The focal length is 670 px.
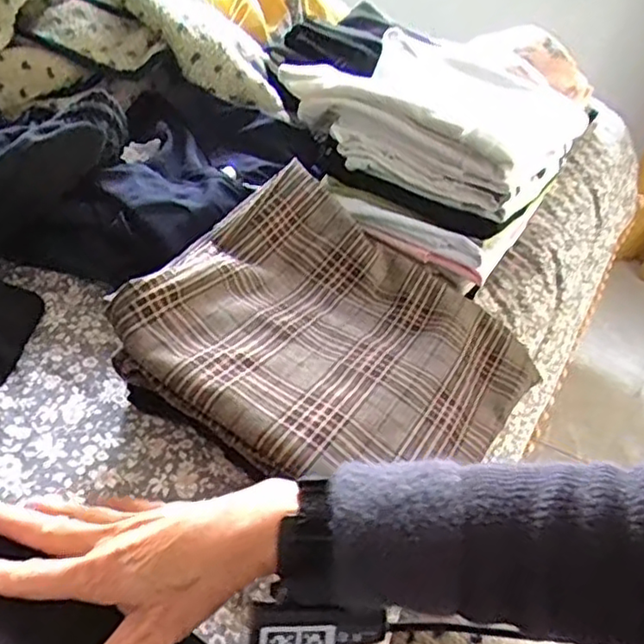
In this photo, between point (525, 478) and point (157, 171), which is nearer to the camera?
point (525, 478)

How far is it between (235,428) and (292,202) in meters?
0.26

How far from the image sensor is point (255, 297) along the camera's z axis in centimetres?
54.7

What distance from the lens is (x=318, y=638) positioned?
0.34 metres

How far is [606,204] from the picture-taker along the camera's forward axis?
1051mm

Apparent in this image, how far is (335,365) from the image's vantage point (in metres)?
0.51

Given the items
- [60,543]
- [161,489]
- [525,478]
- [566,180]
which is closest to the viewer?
[525,478]

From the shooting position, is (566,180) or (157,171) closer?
(157,171)

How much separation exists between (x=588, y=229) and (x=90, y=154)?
668 mm

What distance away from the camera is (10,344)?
0.54 metres

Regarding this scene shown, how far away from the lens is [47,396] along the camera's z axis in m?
0.50

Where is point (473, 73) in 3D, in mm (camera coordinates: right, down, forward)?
(179, -294, 791)

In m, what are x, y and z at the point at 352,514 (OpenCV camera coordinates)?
(0.014, 0.091, 0.314)

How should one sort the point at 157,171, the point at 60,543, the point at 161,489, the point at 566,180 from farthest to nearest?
the point at 566,180 → the point at 157,171 → the point at 161,489 → the point at 60,543

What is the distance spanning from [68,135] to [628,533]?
524mm

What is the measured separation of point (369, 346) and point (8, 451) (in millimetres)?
278

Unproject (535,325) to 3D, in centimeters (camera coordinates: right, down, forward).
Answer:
(23.8, 0.4, 74.4)

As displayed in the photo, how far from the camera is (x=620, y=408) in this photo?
4.537ft

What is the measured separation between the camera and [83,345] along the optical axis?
1.810 feet

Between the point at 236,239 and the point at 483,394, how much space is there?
25.0 cm

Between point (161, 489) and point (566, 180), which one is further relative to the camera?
point (566, 180)

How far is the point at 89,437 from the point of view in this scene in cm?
47.9

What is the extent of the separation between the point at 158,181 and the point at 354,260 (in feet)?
0.66
